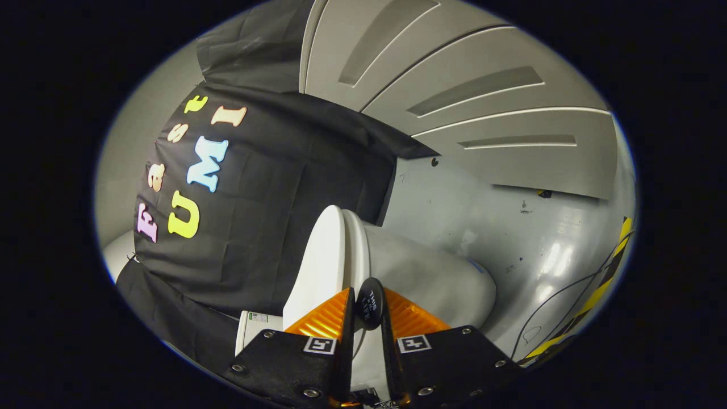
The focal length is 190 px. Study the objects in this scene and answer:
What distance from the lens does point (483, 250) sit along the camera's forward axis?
475 mm

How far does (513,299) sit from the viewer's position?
327mm

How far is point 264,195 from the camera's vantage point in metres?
0.972

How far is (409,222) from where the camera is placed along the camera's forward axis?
0.862 m

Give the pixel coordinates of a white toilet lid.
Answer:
(321, 261)

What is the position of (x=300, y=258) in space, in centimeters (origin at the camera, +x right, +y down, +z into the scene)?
(-41.8, 31.6, 102.7)

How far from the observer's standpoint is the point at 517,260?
36.4 cm

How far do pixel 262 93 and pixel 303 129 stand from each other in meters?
0.451

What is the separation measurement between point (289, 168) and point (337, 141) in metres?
0.366

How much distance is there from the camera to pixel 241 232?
0.929 m

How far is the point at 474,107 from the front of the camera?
16.8 centimetres

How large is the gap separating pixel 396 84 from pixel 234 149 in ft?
3.900

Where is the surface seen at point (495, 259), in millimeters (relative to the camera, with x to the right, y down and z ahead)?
(358, 155, 429)

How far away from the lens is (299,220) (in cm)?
103.2

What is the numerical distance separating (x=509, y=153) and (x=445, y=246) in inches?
18.62

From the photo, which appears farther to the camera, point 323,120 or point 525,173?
point 323,120

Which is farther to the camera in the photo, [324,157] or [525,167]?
[324,157]

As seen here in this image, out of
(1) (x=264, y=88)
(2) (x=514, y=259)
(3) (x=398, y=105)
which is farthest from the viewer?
(1) (x=264, y=88)
